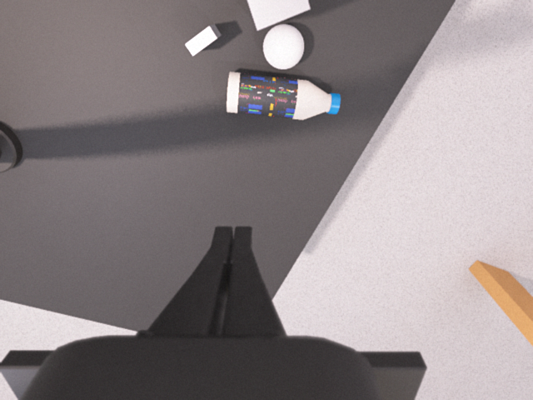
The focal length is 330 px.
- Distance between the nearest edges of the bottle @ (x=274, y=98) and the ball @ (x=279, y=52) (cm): 1.2
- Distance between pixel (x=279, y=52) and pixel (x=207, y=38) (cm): 9.4
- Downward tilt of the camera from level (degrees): 60
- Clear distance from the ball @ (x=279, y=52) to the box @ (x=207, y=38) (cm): 6.1
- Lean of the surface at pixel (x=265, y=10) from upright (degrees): 90
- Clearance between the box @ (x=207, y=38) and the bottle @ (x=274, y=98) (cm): 4.5
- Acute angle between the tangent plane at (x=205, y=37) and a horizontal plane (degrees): 0
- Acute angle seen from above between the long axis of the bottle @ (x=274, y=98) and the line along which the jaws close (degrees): 6
